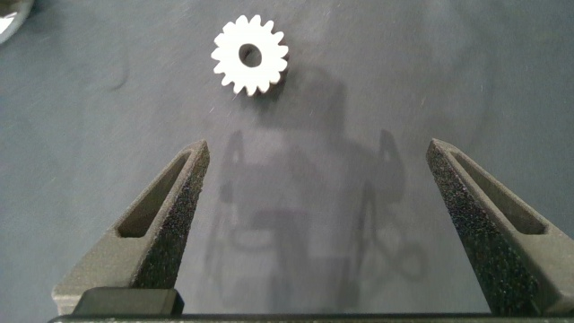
the spot at pixel (18,96) distance from lens ... 8 inches
range to the spot at pixel (419,147) ... 8 inches
est. distance the spot at pixel (53,138) to the spot at pixel (543,129) ... 13 inches
depth of the spot at pixel (543,129) ... 8 inches
the spot at pixel (110,185) vs the spot at pixel (126,296) closest ... the spot at pixel (126,296)
